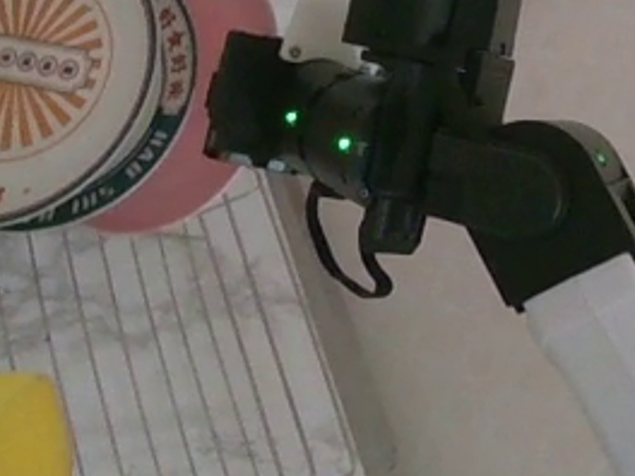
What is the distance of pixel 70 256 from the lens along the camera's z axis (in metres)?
0.656

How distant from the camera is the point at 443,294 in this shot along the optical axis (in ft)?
2.856

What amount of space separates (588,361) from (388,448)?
538 mm

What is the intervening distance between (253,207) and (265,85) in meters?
0.408

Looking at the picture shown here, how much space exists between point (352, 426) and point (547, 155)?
56.5 centimetres

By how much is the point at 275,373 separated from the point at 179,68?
1.099 feet

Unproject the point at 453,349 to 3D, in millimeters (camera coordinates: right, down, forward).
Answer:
(125, 100, 862)

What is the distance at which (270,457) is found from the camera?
73.6 centimetres

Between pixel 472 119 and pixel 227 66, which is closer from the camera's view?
pixel 472 119

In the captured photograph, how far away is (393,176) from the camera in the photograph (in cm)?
38.4

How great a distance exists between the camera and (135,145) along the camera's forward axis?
20.03 inches

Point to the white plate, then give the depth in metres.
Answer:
(6, 68), 0.533 metres

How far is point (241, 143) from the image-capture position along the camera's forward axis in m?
0.471

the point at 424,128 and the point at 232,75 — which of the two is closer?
the point at 424,128

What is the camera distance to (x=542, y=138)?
35.5cm

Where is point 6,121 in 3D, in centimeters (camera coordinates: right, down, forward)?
(-16.6, -6.4, 52.6)

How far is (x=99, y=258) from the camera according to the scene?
67.7 cm

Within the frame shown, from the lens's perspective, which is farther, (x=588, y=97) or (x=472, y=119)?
(x=588, y=97)
